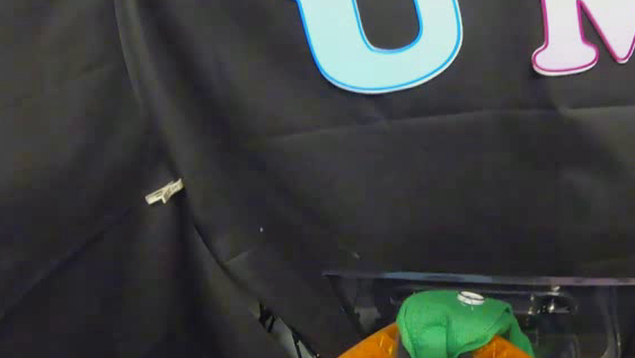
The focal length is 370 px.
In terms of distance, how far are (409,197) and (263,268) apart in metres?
0.550

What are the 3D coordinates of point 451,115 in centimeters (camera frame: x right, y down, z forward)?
(23.5, -13.1, 61.9)

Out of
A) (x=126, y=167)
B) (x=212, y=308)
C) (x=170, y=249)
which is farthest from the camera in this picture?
(x=212, y=308)

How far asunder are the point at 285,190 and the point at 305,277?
32.4 cm

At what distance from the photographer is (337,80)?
26.62 inches

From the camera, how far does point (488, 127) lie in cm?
59.9

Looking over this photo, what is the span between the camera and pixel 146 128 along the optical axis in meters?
0.915

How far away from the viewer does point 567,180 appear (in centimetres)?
57.9

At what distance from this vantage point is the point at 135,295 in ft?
2.867

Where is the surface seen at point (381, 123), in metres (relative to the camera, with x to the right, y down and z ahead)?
(0.118, -0.120, 0.685)

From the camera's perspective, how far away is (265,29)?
68.3cm

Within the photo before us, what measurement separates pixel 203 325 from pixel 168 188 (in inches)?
19.15

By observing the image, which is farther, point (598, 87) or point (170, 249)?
point (170, 249)

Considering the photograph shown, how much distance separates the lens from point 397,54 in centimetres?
60.4

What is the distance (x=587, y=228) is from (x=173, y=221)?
1.024 metres

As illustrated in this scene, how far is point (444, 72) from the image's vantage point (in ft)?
1.921

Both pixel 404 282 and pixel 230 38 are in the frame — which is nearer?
pixel 404 282
